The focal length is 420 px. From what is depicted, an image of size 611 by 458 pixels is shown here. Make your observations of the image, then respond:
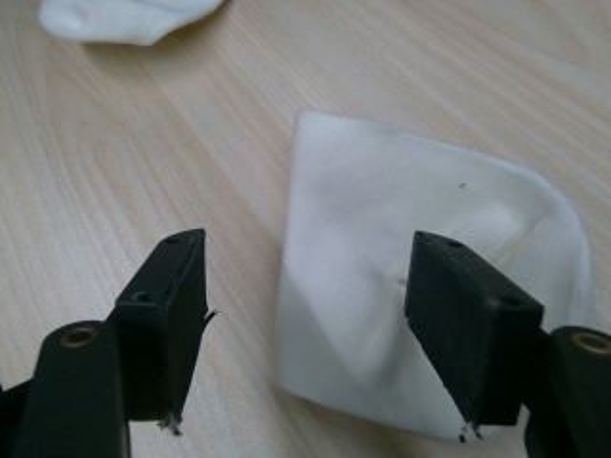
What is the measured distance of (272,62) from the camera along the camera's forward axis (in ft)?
0.566

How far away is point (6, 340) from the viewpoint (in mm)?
141

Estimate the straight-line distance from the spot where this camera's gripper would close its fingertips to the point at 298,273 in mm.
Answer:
17

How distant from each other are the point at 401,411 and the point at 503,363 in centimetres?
5.1

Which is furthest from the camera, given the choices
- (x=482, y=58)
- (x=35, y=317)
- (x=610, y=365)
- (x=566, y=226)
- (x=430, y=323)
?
(x=482, y=58)

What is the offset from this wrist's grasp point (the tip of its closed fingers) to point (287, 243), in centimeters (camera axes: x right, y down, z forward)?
(-0.4, -0.2, 2.0)

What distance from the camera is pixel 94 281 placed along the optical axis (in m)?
0.146

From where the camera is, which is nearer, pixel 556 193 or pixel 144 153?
pixel 556 193

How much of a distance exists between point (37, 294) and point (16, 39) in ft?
0.437

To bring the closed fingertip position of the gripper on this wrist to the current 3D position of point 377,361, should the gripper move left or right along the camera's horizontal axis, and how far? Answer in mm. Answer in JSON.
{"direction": "right", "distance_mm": 21}

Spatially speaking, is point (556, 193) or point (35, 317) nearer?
point (556, 193)

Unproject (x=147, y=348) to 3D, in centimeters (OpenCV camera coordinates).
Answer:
(-2.6, 2.0, 6.6)

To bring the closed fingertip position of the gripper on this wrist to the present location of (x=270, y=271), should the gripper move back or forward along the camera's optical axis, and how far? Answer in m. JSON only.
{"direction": "forward", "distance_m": 0.030}

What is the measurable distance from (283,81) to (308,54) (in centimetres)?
1.6

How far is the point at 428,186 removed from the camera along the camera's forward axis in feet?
0.414

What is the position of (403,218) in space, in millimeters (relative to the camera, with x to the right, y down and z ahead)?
(29, -3, 127)

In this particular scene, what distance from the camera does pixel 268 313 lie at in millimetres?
138

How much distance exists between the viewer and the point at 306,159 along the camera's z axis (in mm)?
133

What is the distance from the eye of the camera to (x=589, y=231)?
14.1 centimetres

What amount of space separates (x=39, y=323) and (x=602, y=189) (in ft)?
0.656

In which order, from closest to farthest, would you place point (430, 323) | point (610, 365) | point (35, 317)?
point (610, 365)
point (430, 323)
point (35, 317)

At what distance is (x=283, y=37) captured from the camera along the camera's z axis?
17.6cm

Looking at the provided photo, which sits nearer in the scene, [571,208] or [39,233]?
[571,208]

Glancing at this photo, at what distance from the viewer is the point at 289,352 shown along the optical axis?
4.86 inches

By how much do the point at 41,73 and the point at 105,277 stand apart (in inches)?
4.29

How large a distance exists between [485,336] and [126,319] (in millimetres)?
58

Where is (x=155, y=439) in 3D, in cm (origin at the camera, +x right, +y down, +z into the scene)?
(-4.8, 6.7, 12.7)
